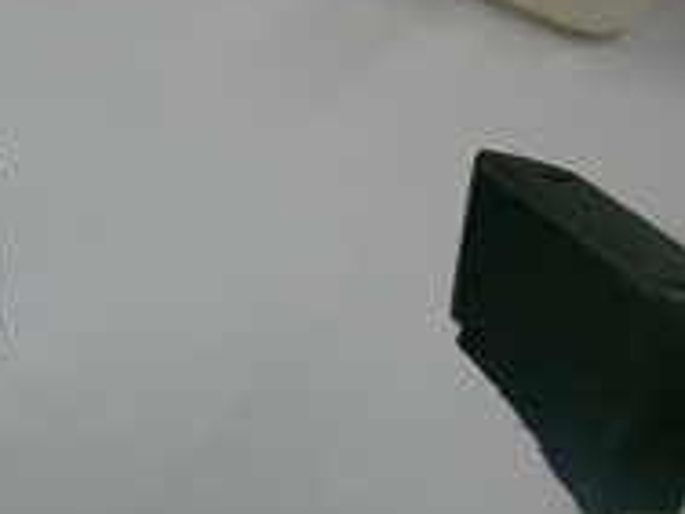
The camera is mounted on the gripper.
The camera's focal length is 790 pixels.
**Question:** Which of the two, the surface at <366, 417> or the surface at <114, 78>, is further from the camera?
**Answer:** the surface at <114, 78>

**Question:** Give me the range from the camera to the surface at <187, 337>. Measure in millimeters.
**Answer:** around 243 millimeters

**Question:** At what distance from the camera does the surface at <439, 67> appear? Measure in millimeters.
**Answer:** around 380 millimeters

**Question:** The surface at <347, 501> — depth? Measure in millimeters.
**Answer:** around 218 millimeters

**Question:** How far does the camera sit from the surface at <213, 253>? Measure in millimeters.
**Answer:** around 270 millimeters

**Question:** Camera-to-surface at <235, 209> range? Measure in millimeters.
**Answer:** around 287 millimeters

